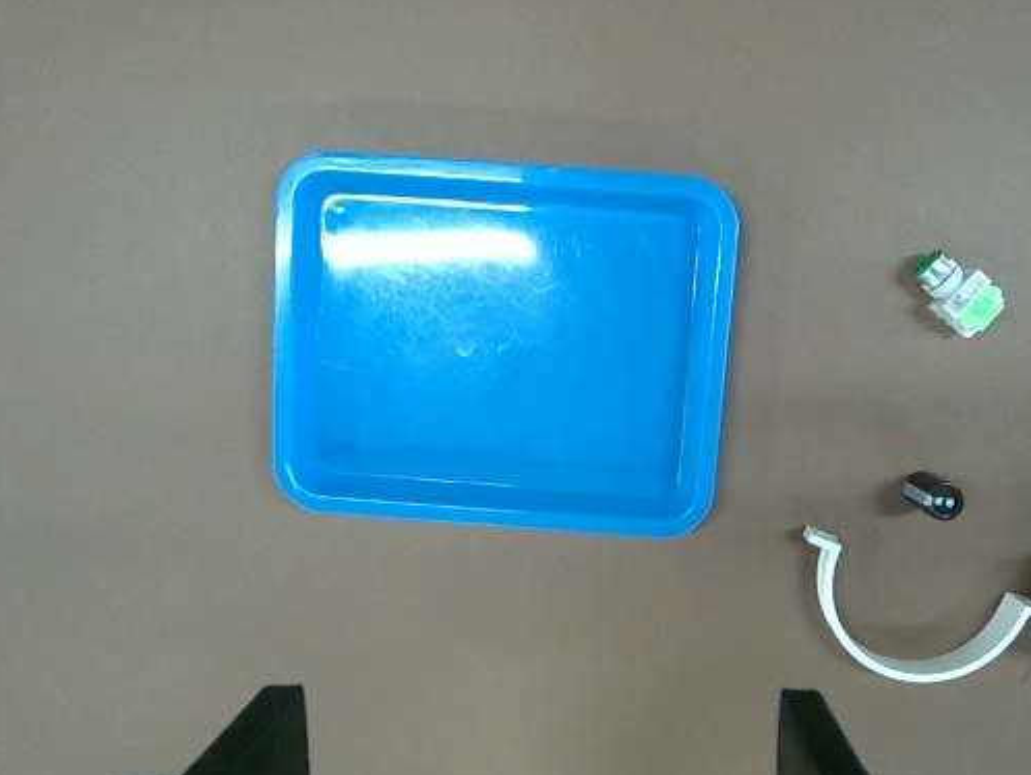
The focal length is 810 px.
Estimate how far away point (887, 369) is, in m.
0.611
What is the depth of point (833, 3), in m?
0.570
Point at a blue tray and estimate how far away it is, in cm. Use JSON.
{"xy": [499, 175], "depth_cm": 56.5}
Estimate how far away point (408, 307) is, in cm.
61.0
